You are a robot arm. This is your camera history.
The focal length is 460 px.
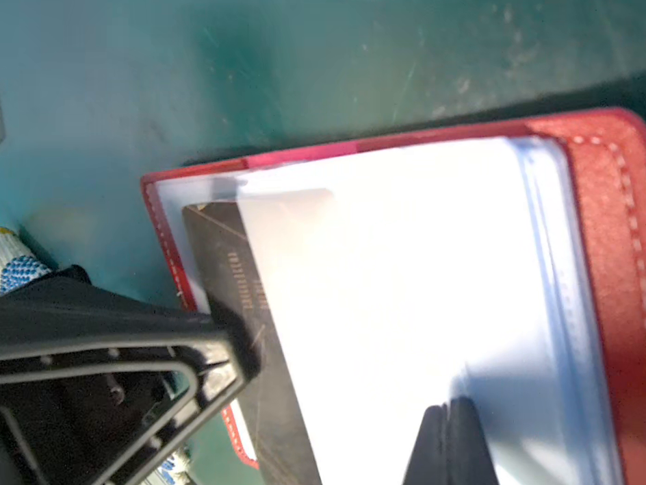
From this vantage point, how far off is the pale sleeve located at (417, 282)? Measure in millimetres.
It's 88mm away.
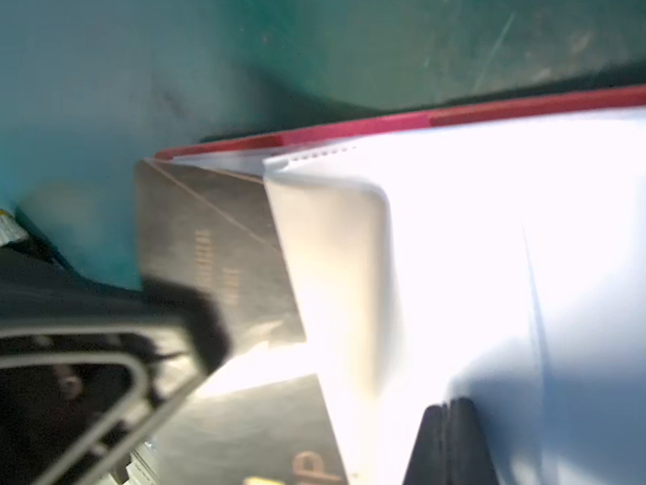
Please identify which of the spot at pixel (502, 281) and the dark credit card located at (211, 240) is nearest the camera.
Should be the spot at pixel (502, 281).
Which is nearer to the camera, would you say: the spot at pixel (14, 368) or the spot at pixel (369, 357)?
The spot at pixel (369, 357) is closest.
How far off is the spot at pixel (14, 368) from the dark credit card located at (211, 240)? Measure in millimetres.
I'd say 52mm.
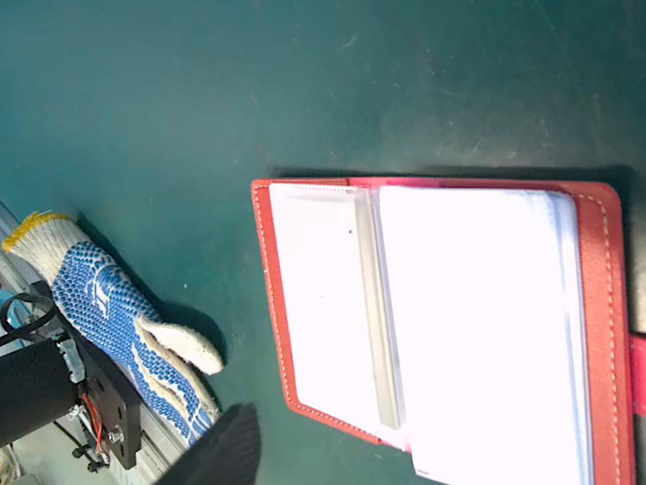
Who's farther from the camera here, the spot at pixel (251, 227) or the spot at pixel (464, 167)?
Looks like the spot at pixel (251, 227).
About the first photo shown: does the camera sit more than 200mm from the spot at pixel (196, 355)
Nope.
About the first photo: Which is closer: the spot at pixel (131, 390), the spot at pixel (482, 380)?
The spot at pixel (482, 380), it seems.
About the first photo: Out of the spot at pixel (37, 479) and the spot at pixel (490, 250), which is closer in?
The spot at pixel (490, 250) is the nearer one.
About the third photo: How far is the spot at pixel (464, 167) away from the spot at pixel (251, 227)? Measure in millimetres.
Best guess: 127mm.
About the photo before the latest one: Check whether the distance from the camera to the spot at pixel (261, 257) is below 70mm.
Nope.
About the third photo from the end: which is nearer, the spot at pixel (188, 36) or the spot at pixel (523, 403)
The spot at pixel (523, 403), I think.
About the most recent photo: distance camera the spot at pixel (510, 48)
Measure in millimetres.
Depth: 118mm.
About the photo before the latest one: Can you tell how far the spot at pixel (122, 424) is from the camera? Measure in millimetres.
Around 130mm.
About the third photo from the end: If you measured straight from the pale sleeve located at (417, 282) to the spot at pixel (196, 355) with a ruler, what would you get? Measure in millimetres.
It's about 76mm.
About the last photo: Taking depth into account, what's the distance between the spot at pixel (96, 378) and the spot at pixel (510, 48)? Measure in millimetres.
Just about 423mm.
